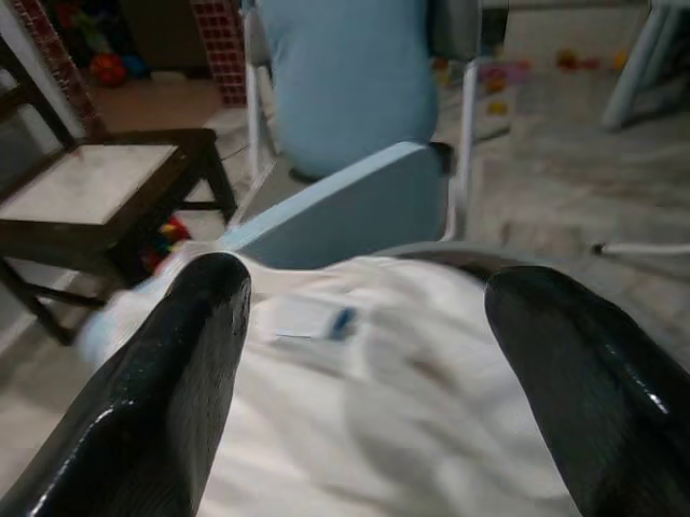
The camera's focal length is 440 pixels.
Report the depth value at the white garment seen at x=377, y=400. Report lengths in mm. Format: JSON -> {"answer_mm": 162}
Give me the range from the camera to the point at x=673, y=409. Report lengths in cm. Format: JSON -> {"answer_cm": 5.7}
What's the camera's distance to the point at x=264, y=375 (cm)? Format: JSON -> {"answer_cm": 18.1}
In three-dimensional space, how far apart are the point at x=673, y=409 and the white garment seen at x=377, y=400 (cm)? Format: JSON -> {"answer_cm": 11.4}
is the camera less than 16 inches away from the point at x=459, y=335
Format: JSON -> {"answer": true}
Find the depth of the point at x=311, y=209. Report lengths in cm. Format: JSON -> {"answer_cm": 39.4}
